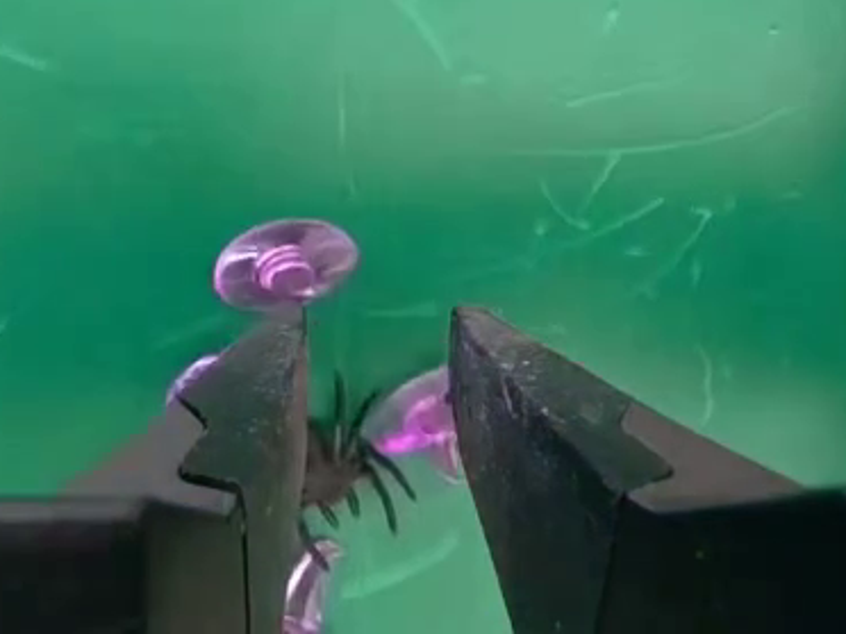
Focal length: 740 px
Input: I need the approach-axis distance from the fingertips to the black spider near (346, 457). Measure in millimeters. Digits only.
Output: 15
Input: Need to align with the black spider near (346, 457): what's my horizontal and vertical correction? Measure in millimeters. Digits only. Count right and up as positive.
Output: [-7, -31]
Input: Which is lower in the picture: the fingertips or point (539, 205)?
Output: the fingertips
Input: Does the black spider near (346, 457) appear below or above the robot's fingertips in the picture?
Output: below
